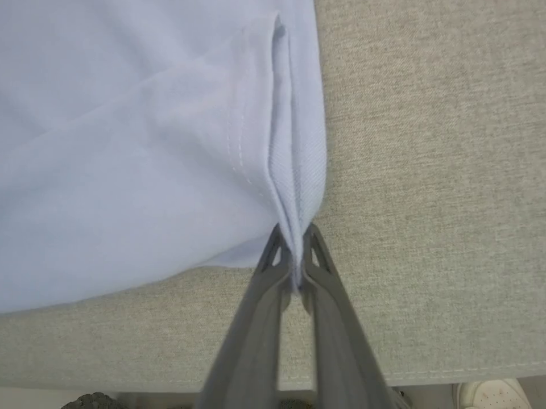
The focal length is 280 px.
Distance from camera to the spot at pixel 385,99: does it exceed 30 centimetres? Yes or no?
no
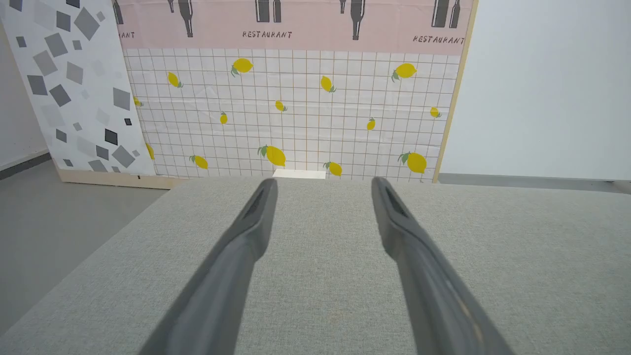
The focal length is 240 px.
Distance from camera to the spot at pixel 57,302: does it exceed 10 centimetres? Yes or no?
yes
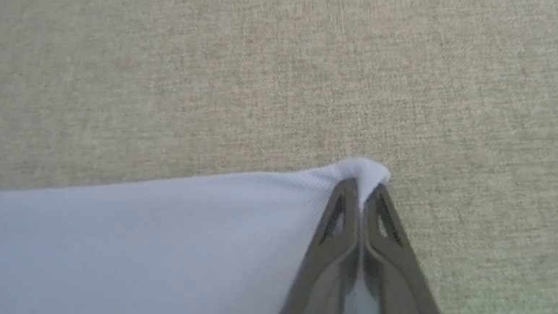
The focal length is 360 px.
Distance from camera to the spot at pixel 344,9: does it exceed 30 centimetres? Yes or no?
no
